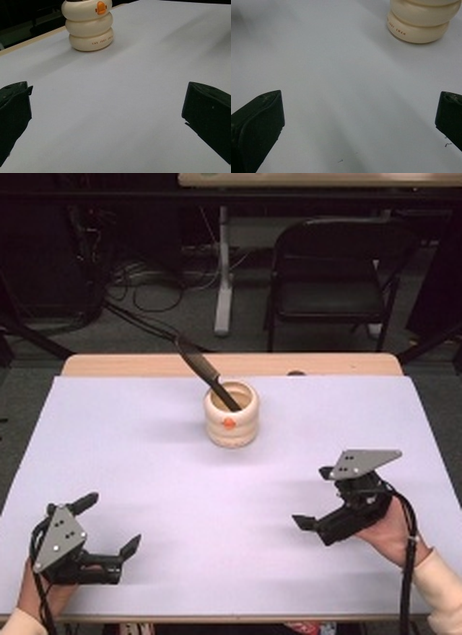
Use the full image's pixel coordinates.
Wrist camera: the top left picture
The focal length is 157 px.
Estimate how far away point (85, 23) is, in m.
0.30
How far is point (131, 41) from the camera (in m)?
0.36
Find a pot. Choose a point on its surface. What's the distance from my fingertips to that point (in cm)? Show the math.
Where the fingertips would meet: pixel (109, 89), depth ≈ 11.2 cm
Pot: pixel (88, 27), depth ≈ 30.4 cm
Ahead = object depth - fingertip depth = 30.4 - 11.2 = 19.2 cm
Right of the fingertips ≈ -2.3 cm
Down from the fingertips ≈ -11.6 cm
Distance = √(ahead² + right² + down²) = √(19.2² + (-2.3)² + (-11.6)²) = 22.5 cm
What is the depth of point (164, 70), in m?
0.26
